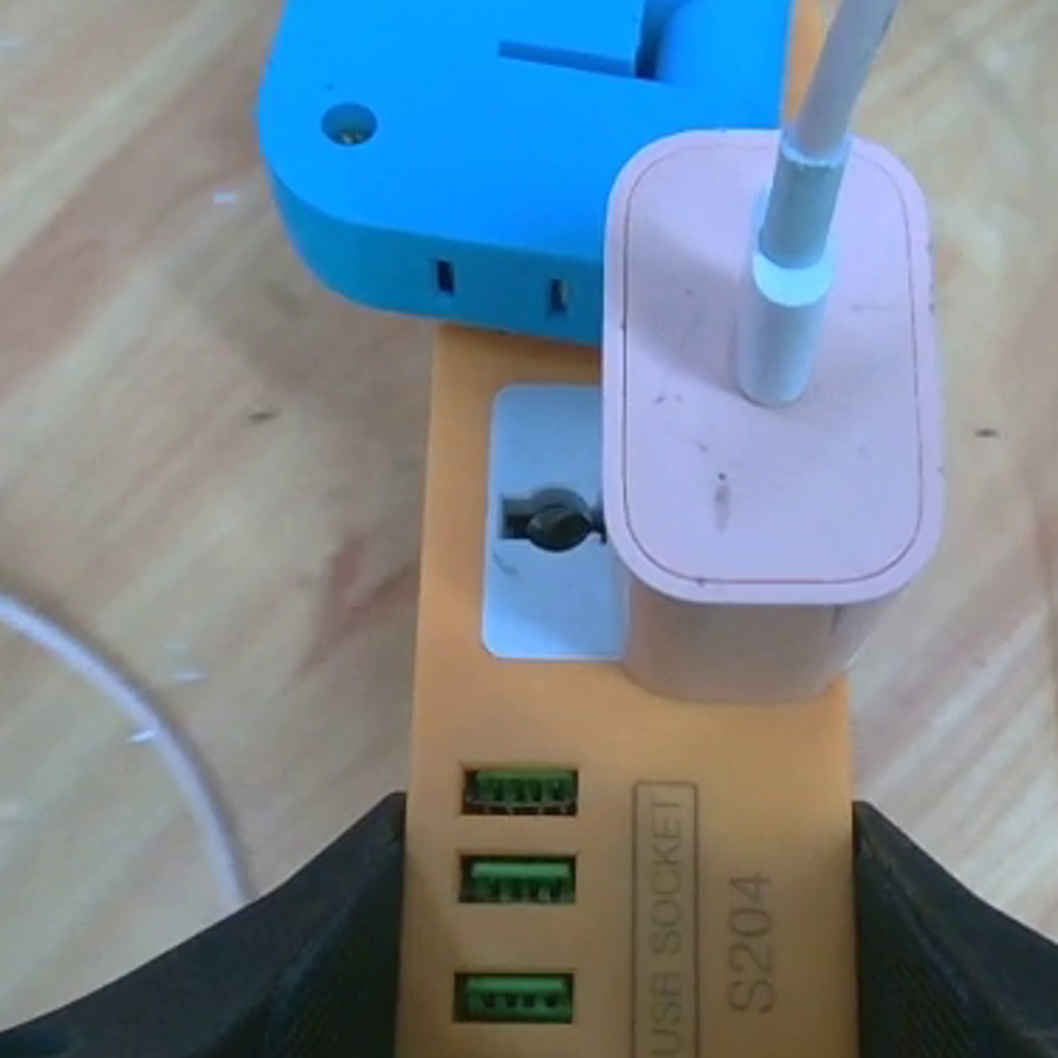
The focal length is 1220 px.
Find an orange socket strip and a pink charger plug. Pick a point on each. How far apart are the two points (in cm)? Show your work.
Orange socket strip: pixel (624, 997), depth ≈ 12.4 cm
Pink charger plug: pixel (774, 503), depth ≈ 9.6 cm
Difference in the image plane ≈ 4.8 cm
Depth difference = 12.4 − 9.6 = 2.8 cm
Total distance = √(difference in the image plane² + depth difference²) = √(4.8² + 2.8²) = 5.6 cm
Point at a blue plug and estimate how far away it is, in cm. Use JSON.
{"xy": [466, 100], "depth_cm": 12.9}
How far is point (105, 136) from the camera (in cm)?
18.1
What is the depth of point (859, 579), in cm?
9.5
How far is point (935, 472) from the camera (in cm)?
9.6
